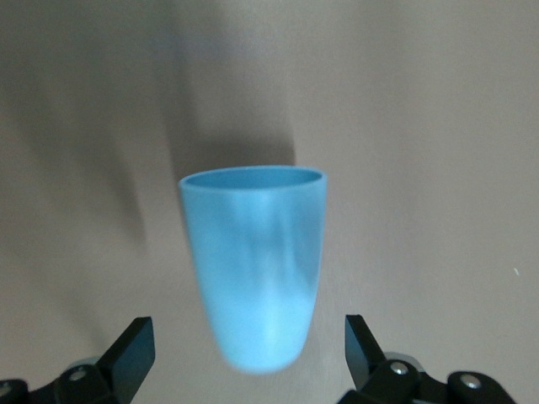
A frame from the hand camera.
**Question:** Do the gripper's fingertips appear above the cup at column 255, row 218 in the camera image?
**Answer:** No.

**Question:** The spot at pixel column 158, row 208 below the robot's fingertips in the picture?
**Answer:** No.

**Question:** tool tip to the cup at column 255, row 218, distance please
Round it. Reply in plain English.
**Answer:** Measured from the fingertips, the cup at column 255, row 218 is 5 centimetres away.

